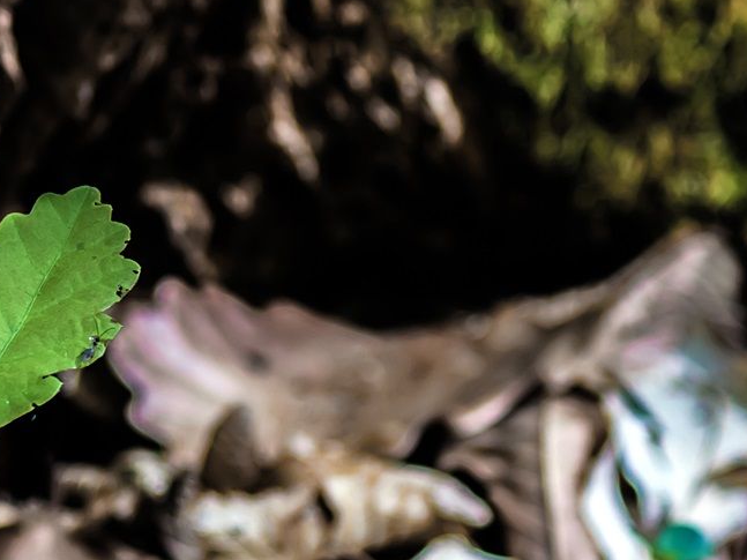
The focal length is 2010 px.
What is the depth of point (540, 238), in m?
0.546
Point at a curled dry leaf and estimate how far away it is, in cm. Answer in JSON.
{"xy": [313, 368], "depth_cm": 50.5}
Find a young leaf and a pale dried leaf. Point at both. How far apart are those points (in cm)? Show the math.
Young leaf: pixel (22, 315), depth ≈ 28.6 cm
Pale dried leaf: pixel (320, 520), depth ≈ 45.4 cm
Difference in the image plane ≈ 7.0 cm
Depth difference = 45.4 - 28.6 = 16.8 cm
Straight-line distance = sqrt(difference in the image plane^2 + depth difference^2) = sqrt(7.0^2 + 16.8^2) = 18.2 cm
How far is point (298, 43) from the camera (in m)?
0.495
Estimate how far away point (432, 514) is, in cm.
45.5
